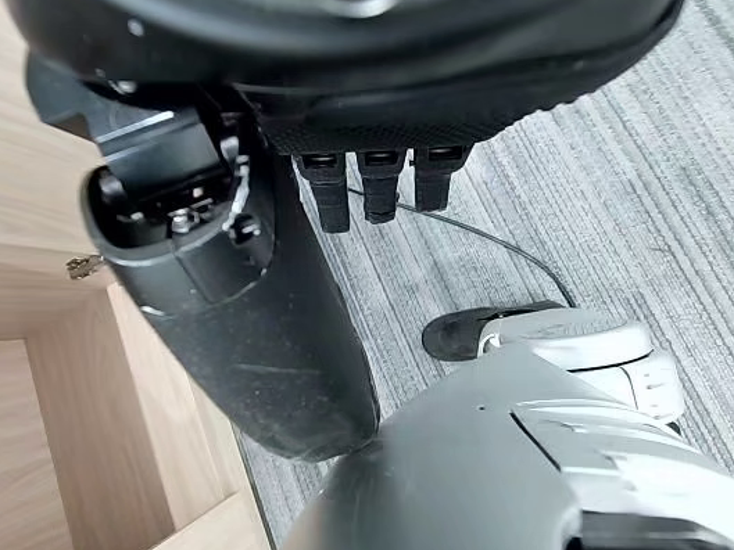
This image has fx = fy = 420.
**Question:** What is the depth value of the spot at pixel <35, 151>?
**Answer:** 36.7 centimetres.

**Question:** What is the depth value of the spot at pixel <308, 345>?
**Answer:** 7.8 centimetres.

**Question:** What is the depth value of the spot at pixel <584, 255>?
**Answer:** 56.0 centimetres.

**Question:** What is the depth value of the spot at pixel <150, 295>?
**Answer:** 6.0 centimetres.

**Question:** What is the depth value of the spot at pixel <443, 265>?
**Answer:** 61.2 centimetres.

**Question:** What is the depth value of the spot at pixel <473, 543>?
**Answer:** 9.6 centimetres.

